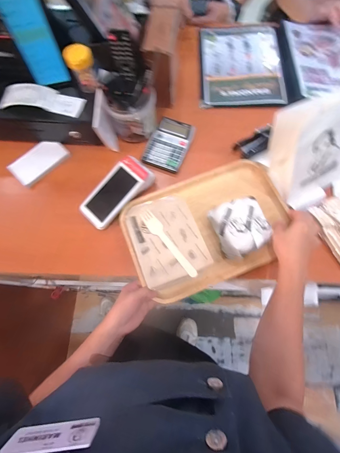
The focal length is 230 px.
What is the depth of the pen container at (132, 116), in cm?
53.6
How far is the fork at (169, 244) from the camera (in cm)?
43.0
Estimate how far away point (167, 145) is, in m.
0.551
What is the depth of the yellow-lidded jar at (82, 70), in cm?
49.3
